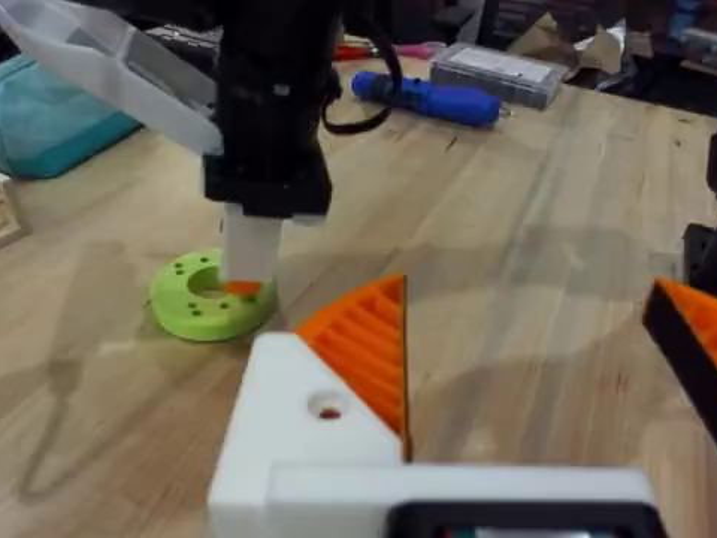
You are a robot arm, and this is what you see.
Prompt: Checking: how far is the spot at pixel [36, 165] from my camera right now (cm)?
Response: 53.8 centimetres

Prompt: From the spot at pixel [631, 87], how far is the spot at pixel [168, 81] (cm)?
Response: 143.2 centimetres

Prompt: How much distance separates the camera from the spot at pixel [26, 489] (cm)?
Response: 29.9 centimetres

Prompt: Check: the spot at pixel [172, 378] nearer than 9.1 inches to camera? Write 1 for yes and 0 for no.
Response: 0

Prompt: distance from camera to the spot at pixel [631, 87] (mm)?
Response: 1403 millimetres

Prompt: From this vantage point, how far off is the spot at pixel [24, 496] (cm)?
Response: 29.5 centimetres

